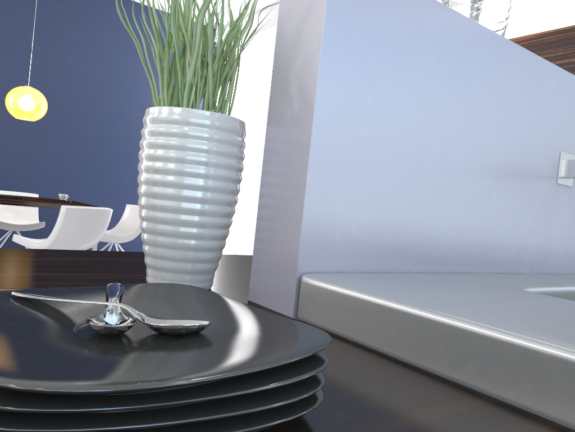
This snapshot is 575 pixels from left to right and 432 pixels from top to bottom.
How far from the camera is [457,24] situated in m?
0.74

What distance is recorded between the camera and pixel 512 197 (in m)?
0.87

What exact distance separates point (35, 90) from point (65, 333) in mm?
5022

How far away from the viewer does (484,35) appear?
785 mm

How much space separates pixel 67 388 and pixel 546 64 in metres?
0.96

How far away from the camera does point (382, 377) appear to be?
41cm

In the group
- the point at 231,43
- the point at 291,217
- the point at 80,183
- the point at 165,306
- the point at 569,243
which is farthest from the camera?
the point at 80,183

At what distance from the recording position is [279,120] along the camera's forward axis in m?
0.65

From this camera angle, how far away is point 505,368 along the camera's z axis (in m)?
0.38

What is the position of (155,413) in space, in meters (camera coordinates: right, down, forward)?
(-0.06, 0.10, 0.24)

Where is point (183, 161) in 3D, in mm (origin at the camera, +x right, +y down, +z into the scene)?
(-135, -71, 649)

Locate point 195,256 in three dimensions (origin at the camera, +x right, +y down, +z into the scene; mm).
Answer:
(-125, 55, 676)

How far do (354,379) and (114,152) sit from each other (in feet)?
22.4

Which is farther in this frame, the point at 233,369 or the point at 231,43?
the point at 231,43

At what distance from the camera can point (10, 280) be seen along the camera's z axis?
0.63m

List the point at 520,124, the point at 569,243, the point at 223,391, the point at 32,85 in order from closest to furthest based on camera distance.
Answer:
the point at 223,391, the point at 520,124, the point at 569,243, the point at 32,85

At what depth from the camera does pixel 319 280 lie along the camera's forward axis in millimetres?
568

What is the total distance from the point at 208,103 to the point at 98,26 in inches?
262

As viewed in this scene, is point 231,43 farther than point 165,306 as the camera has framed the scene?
Yes

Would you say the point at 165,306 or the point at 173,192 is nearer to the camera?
the point at 165,306

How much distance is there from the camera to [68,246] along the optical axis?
394 centimetres

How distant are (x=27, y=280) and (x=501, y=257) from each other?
746 mm

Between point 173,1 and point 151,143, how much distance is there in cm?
19
